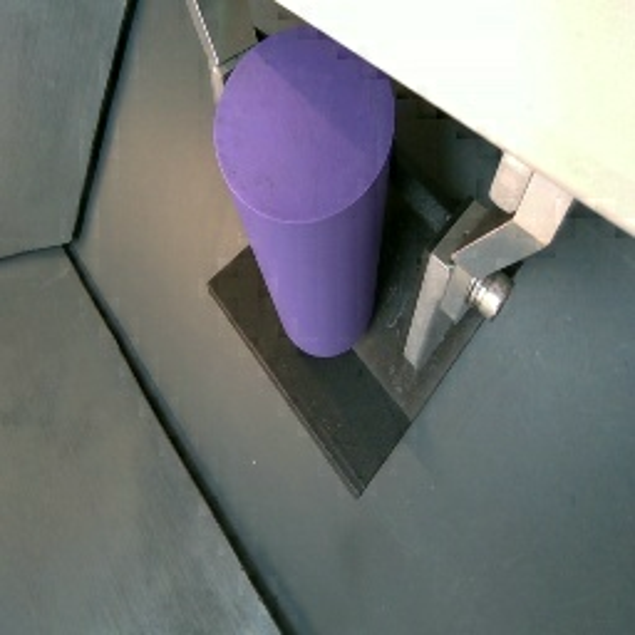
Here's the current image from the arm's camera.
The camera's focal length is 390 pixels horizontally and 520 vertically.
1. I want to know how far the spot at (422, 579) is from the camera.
Around 210 millimetres
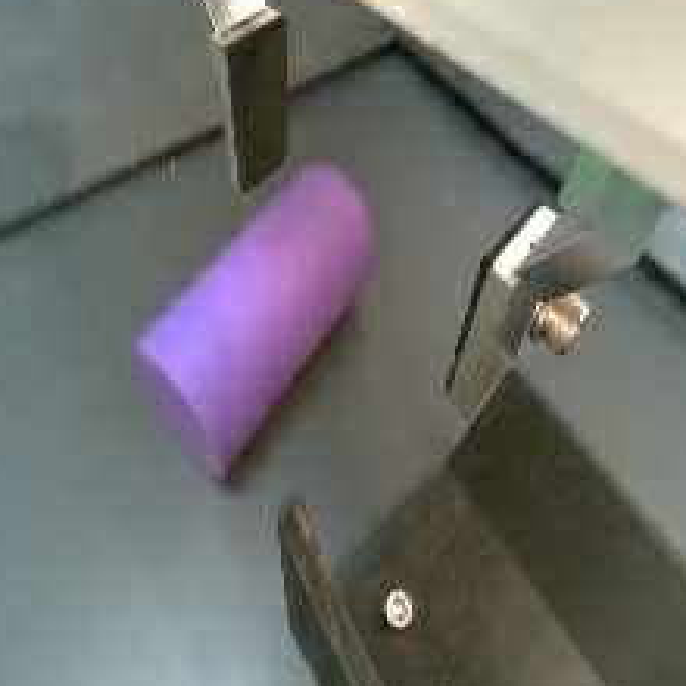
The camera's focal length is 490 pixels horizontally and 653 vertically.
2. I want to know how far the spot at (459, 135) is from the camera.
Around 314 millimetres
